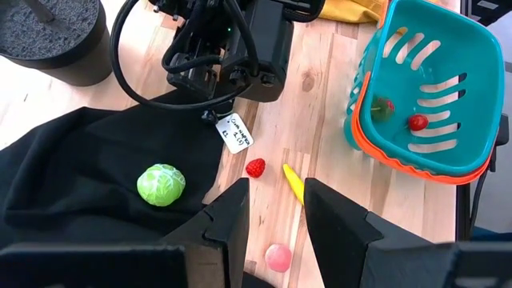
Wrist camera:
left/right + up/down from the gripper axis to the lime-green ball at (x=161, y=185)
Left by 119 millimetres, then down by 84 millimetres.
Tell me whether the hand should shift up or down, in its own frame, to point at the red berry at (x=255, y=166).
Down.
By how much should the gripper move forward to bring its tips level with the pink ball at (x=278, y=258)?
153 millimetres.
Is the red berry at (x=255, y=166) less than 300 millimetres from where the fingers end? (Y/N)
Y.
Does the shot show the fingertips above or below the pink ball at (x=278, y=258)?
Above.
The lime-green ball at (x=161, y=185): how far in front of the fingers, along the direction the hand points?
160 millimetres.
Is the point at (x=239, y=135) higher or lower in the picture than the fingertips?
Higher.
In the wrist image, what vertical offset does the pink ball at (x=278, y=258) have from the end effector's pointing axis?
Down by 180 millimetres.
